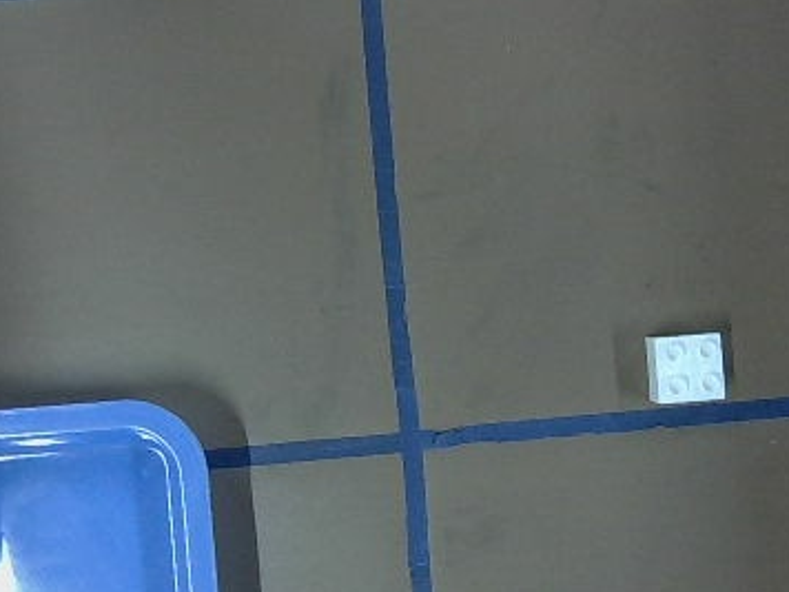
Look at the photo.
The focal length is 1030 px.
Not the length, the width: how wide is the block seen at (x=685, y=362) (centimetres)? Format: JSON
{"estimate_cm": 3.5}
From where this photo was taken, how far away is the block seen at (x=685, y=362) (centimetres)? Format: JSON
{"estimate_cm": 49.4}
